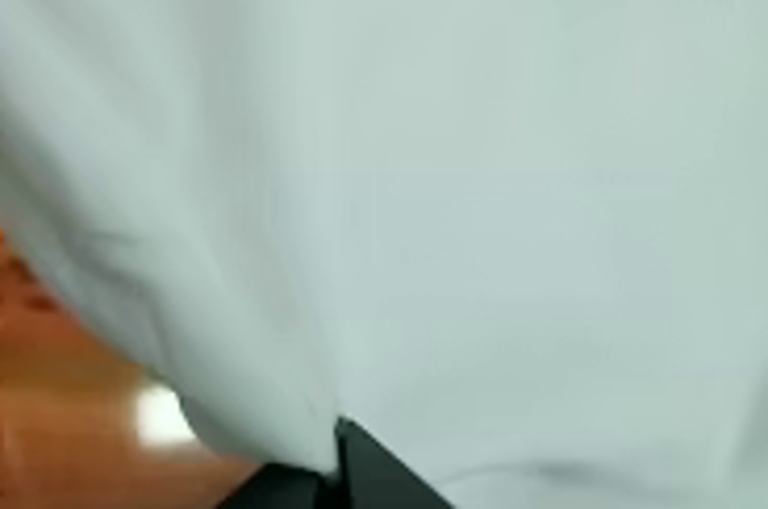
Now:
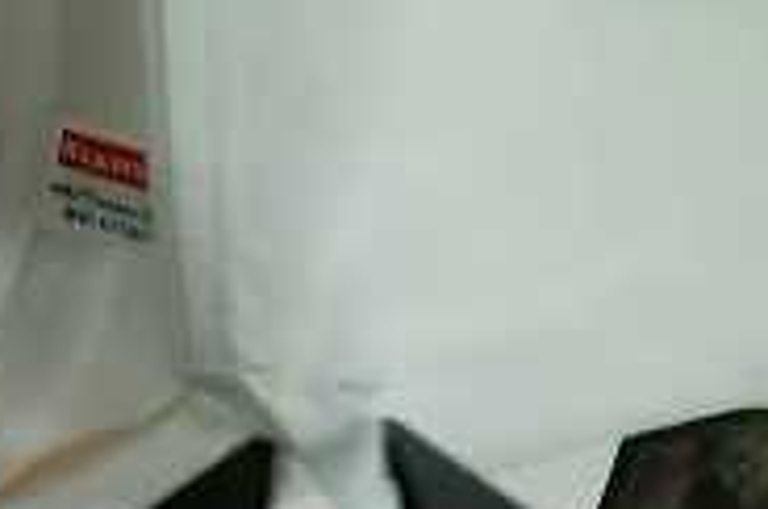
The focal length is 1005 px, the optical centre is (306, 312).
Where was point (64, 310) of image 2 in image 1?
out of view
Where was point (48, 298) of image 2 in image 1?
out of view
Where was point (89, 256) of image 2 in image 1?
out of view
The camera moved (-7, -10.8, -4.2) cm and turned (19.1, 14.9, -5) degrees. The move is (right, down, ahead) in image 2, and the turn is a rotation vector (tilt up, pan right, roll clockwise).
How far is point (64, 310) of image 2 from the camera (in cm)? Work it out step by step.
Match in image 1: out of view, so can't triangulate
Depth ≈ 18.1 cm
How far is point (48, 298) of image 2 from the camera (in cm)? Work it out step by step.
Match in image 1: out of view, so can't triangulate
Depth ≈ 17.9 cm
